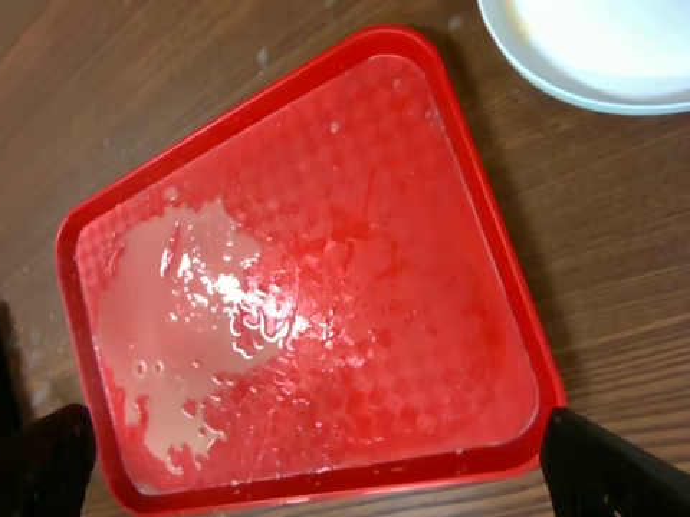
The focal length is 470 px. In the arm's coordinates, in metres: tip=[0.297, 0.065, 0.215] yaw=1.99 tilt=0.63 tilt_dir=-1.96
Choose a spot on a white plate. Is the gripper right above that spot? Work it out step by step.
White plate: pixel (624, 56)
Spot straight below the gripper: (477, 316)
Offset right in the picture ≈ 0.078 m
Offset up in the picture ≈ 0.149 m
Picture right, in the arm's axes = (cos(yaw), sin(yaw)) = (cos(1.99), sin(1.99)) = (-0.407, 0.913)
Picture up, in the arm's axes = (-sin(yaw), cos(yaw)) = (-0.913, -0.407)
Move = offset right × picture right + offset up × picture up = 0.078 × (-0.407, 0.913) + 0.149 × (-0.913, -0.407) = (-0.168, 0.011) m
Goal = tip + move = (0.297, 0.065) + (-0.168, 0.011) = (0.129, 0.076) m
Distance to move = √((-0.168)² + 0.011²) = 0.168 m
Lined up (within 0.02 m)? 0.168 ≥ 0.02, so no
